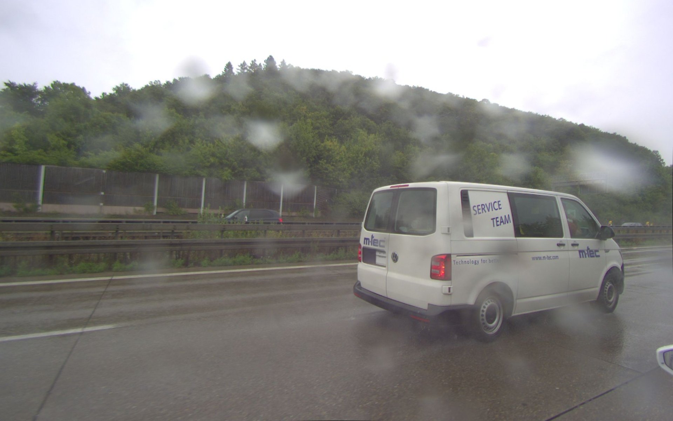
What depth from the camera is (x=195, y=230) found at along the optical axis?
11.6 meters

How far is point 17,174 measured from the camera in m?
26.5

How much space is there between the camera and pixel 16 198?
26487 mm

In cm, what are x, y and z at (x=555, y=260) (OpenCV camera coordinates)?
(299, 62, 478)

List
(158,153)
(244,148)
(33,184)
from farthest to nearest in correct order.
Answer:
1. (244,148)
2. (158,153)
3. (33,184)

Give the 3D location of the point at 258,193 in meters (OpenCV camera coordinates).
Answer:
(-8.40, -1.97, 36.04)

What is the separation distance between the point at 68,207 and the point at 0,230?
2399 cm

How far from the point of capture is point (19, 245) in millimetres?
7751

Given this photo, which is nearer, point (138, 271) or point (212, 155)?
point (138, 271)

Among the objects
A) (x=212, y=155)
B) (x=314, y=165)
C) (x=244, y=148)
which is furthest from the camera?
(x=314, y=165)

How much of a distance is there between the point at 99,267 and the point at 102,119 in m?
36.6

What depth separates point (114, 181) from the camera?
97.4 feet

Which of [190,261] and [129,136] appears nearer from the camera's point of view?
[190,261]

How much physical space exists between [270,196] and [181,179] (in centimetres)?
872

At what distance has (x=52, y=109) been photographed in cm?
3565

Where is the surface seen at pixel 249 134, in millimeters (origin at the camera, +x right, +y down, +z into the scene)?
(-9630, -8067, 37004)

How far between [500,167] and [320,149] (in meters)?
37.9

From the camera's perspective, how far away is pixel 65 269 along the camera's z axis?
26.1ft

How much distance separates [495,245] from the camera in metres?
4.17

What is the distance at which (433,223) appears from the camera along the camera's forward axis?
148 inches

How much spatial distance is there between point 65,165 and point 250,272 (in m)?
26.7

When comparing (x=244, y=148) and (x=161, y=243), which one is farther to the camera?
(x=244, y=148)

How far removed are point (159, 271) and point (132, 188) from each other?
26.5 meters
